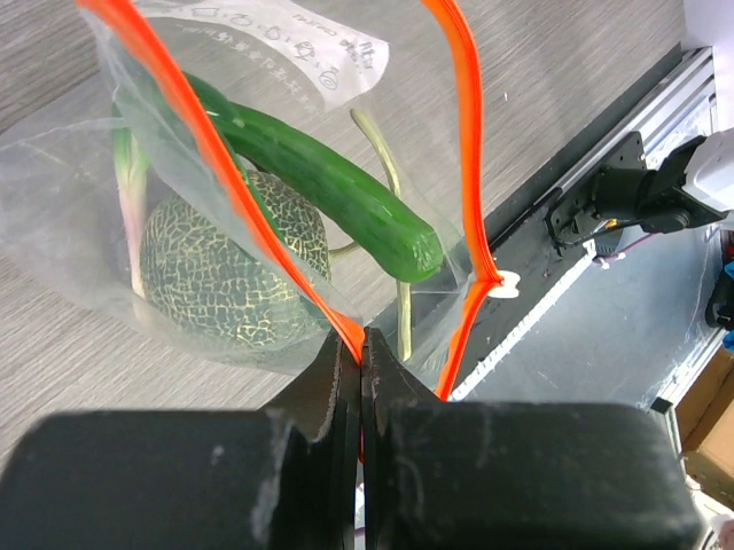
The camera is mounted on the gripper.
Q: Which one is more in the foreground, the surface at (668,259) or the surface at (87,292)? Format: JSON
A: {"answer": "surface at (87,292)"}
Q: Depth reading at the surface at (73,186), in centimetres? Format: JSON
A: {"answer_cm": 28.6}
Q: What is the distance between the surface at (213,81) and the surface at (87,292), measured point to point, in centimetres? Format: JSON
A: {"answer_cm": 17.0}
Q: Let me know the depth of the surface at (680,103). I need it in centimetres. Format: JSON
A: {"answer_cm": 64.8}
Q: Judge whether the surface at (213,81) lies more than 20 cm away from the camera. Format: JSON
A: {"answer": true}
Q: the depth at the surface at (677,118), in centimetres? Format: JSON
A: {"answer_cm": 65.0}
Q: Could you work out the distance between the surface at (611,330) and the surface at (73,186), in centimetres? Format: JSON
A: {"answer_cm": 69.7}
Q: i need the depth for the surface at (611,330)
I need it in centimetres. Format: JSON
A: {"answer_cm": 67.9}
